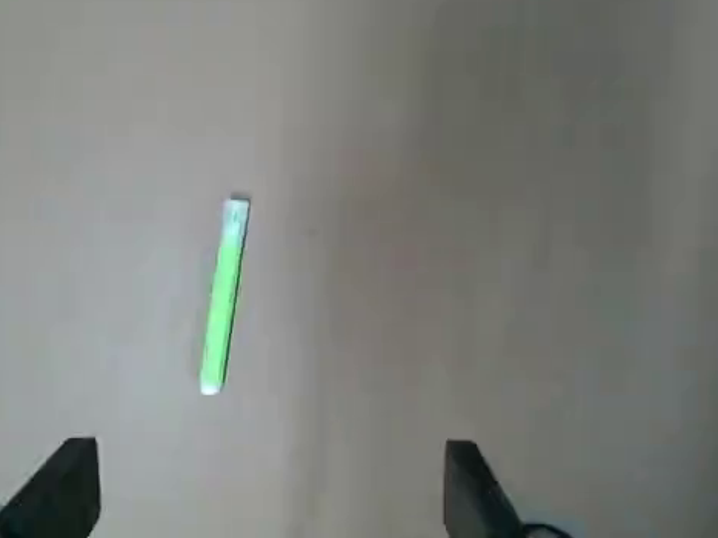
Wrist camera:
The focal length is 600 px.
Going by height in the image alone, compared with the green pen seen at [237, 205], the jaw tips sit lower.
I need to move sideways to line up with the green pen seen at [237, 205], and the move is 4.1 centimeters left.
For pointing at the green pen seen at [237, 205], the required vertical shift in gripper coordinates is up.
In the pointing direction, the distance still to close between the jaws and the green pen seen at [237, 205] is 24.1 centimeters.
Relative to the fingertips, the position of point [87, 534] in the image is lower.
